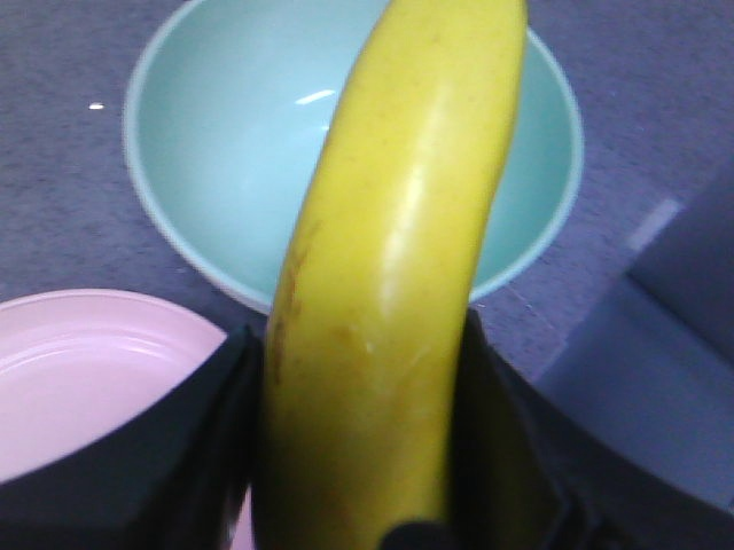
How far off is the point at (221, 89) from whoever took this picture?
29.6 cm, roughly.
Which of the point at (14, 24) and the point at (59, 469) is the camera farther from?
That would be the point at (14, 24).
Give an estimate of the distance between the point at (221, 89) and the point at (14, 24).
17.5 cm
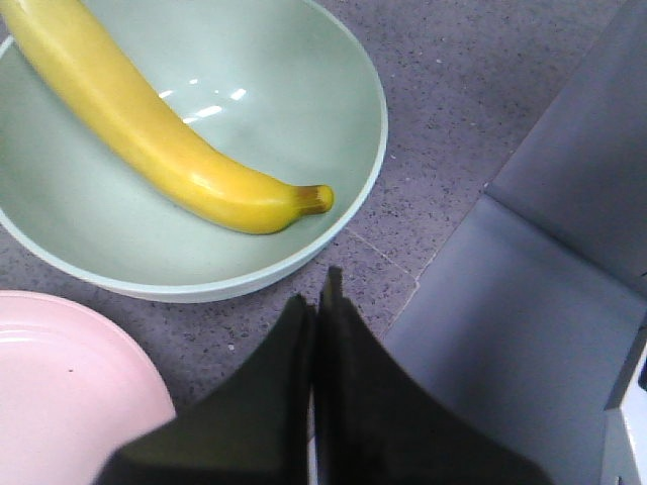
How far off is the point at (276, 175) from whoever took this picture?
31.6 cm, roughly.
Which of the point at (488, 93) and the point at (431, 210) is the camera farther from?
That would be the point at (488, 93).
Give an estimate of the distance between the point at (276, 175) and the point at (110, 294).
12.0 cm
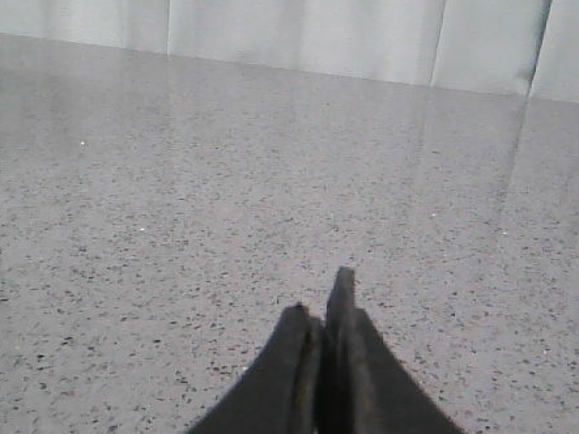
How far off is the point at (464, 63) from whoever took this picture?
74.0 cm, roughly.
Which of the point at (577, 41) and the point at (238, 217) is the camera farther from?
That would be the point at (577, 41).
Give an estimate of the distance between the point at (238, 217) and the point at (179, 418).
16.7 cm
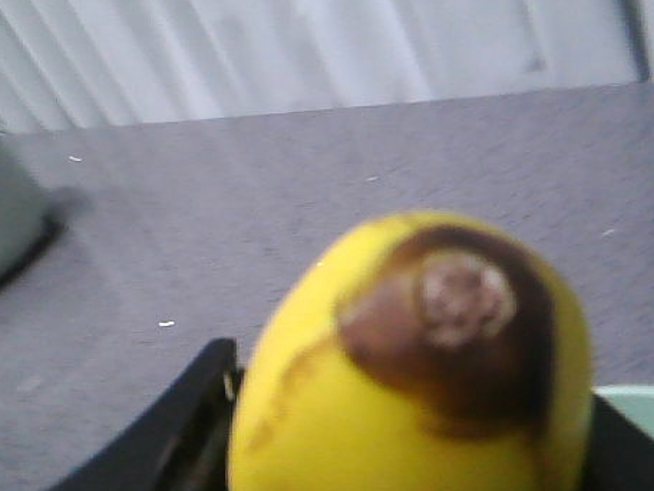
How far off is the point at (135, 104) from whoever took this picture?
108.9 cm, roughly.
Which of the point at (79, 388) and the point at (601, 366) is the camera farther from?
That would be the point at (79, 388).
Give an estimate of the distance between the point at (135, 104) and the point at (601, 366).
86.7 cm
